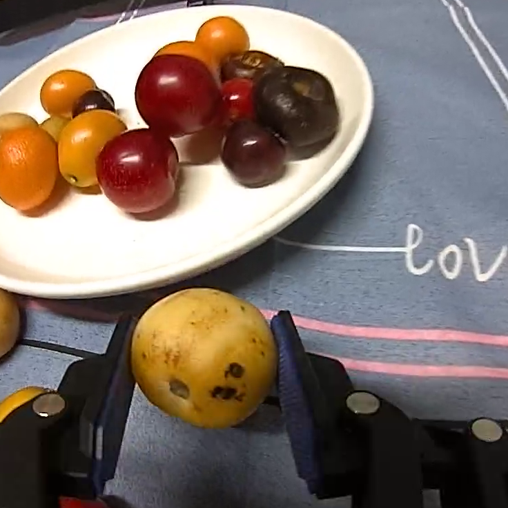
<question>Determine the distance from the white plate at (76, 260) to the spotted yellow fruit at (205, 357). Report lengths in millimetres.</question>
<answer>119 millimetres</answer>
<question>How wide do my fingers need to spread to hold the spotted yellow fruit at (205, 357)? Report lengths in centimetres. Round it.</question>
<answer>4 centimetres</answer>
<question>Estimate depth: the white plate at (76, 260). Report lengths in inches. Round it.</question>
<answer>8 inches</answer>
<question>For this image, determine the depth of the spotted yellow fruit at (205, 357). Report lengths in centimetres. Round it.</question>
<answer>10 centimetres</answer>
